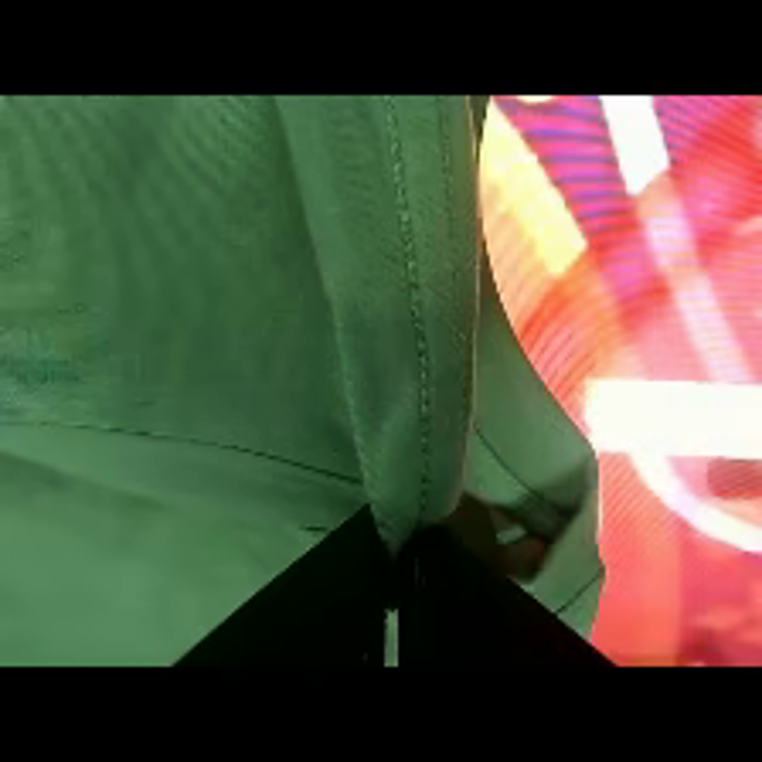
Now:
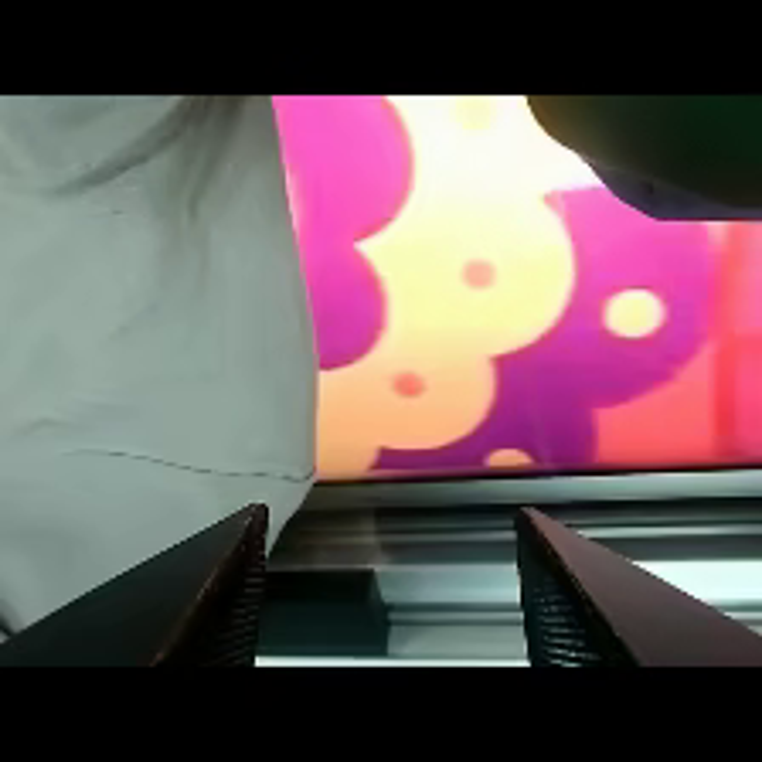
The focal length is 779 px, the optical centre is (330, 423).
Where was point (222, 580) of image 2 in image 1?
on the gripper
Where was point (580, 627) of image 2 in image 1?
on the gripper
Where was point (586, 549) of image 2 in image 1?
on the gripper
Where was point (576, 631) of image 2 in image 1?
on the gripper
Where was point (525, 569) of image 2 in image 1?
on the gripper
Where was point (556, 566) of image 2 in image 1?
on the gripper
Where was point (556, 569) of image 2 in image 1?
on the gripper
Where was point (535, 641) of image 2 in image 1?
on the gripper
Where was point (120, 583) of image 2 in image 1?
on the gripper
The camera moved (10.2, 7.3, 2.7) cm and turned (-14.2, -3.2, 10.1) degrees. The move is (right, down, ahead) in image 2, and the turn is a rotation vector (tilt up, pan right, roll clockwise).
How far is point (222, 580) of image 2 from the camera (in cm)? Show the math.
Match in image 1: it moves with the camera, so can't triangulate
Depth by eye: about 13.5 cm
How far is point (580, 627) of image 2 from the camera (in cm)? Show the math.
Match in image 1: it moves with the camera, so can't triangulate
Depth by eye: about 13.0 cm
